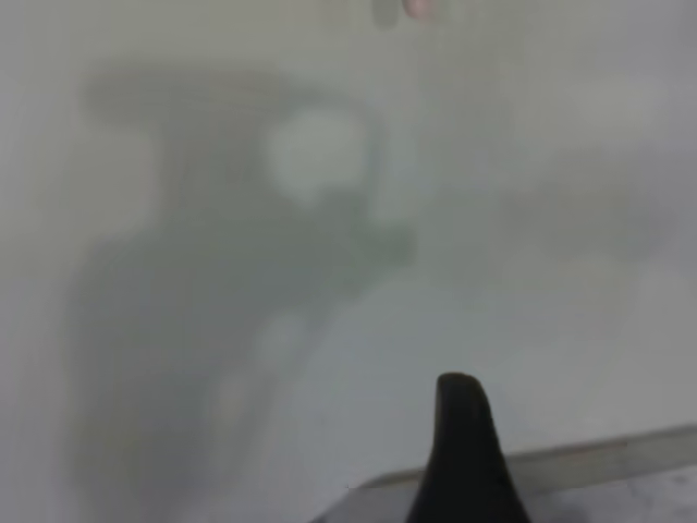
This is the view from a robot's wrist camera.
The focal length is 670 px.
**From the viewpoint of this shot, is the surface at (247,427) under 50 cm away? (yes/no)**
yes

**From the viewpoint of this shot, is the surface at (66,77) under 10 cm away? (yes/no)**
no

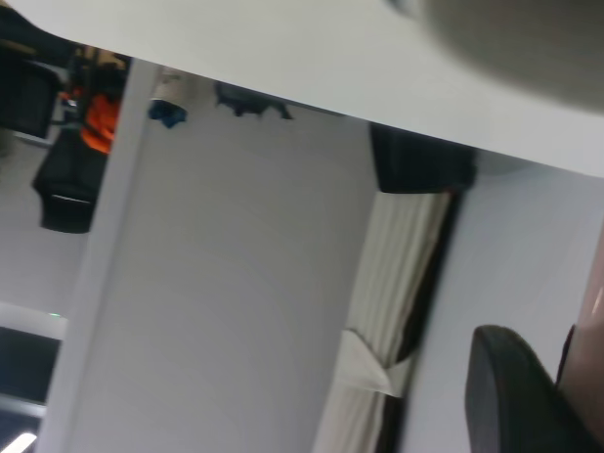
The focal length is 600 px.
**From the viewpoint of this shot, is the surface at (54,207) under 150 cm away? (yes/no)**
no

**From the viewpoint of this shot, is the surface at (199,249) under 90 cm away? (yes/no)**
no

